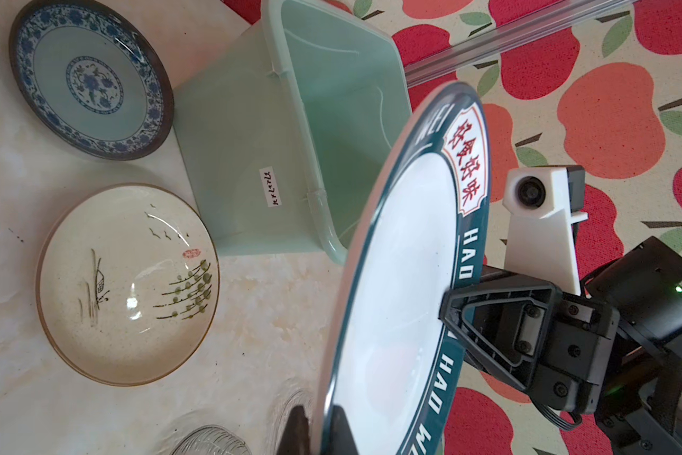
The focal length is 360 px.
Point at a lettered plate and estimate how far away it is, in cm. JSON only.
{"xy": [394, 356], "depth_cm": 16.3}
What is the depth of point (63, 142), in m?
0.329
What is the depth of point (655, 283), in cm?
24.8
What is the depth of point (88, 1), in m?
0.349
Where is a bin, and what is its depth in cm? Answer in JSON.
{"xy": [292, 116], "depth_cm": 31.4}
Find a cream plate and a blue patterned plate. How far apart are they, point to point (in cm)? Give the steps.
Cream plate: pixel (127, 269), depth ≈ 35.5 cm
Blue patterned plate: pixel (88, 70), depth ≈ 35.3 cm
Difference across the image ≈ 18.8 cm
Depth difference = 35.5 − 35.3 = 0.2 cm
Distance = √(difference across the image² + depth difference²) = √(18.8² + 0.2²) = 18.8 cm
